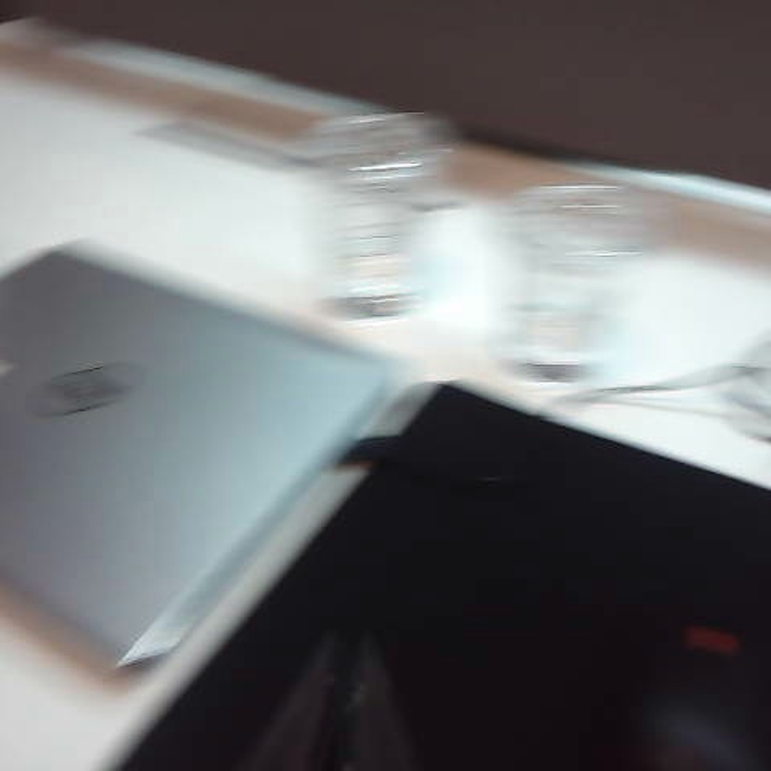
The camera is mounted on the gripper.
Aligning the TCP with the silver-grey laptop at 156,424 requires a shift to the left.
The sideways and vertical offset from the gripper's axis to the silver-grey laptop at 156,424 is 151 millimetres to the left and 162 millimetres down.
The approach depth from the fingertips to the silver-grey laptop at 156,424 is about 285 millimetres.
